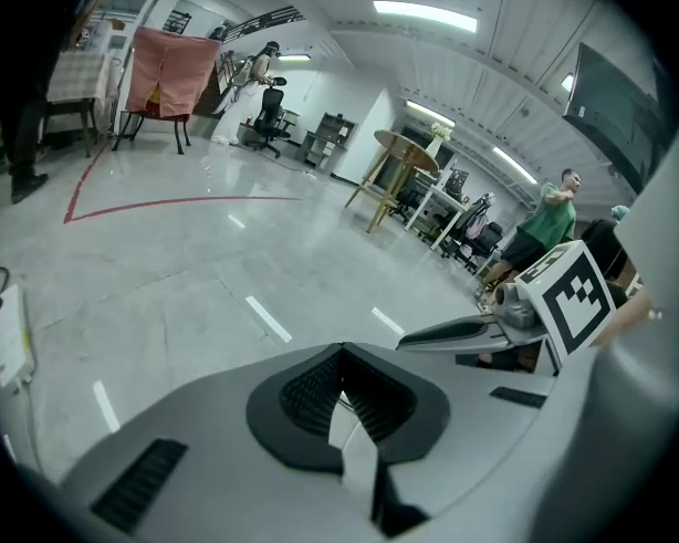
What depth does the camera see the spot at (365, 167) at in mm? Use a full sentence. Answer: From the lens, the spot at (365, 167) is about 4049 mm away.
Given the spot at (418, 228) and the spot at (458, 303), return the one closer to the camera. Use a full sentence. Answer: The spot at (418, 228) and the spot at (458, 303) differ in depth, and the closer of them is the spot at (458, 303).
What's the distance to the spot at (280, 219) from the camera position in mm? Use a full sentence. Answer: The spot at (280, 219) is at a depth of 738 mm.
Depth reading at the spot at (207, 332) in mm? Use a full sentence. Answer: In this image, the depth of the spot at (207, 332) is roughly 260 mm.
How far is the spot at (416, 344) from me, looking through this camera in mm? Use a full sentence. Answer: The photo places the spot at (416, 344) at a depth of 146 mm.
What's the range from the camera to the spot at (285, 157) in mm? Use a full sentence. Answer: The camera sees the spot at (285, 157) at a depth of 2795 mm.
